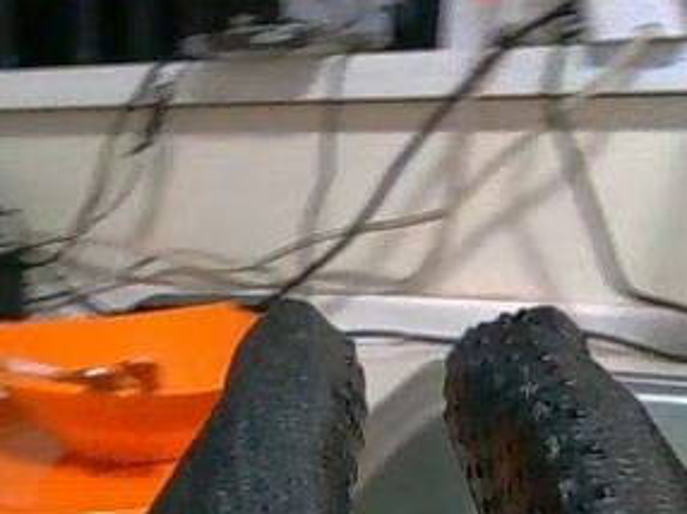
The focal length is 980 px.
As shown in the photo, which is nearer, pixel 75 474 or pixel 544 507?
pixel 544 507

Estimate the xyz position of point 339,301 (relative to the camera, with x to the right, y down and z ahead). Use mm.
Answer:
(-4, 39, 837)

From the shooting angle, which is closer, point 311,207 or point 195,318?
point 195,318

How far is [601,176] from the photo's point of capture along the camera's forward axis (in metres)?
0.74

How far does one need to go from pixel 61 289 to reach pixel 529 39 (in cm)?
49.3

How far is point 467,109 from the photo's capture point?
30.16 inches

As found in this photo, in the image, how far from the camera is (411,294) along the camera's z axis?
820 mm

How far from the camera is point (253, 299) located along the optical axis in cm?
83.1

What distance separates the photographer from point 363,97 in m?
0.78

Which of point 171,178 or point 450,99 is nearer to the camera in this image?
point 450,99

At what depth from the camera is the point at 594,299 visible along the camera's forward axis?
0.76 metres

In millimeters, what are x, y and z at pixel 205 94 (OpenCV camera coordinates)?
(-121, -141, 838)

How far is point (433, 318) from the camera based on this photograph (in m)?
0.80

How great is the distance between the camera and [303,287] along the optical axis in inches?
33.62

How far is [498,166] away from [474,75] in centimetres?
8.3

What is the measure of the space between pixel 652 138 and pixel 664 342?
15.4cm

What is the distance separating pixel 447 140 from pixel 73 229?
0.39m

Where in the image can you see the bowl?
(174,409)
